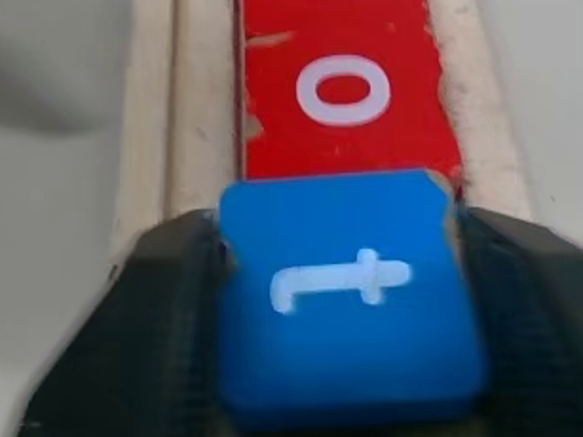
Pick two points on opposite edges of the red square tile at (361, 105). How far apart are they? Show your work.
True span: about 2.9 cm
Opposite edges: (245, 105), (441, 105)
Span in the image = 441 - 245 = 196 px
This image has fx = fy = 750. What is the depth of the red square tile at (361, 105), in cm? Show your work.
Distance = focal length * true span / span in the image = 750 * 2.9 / 196 = 11.1 cm
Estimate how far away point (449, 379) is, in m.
0.080
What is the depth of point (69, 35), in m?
0.141
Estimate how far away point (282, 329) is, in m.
0.085
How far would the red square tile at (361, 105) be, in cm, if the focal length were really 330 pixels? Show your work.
Distance = focal length * true span / span in the image = 330 * 2.9 / 196 = 4.9 cm
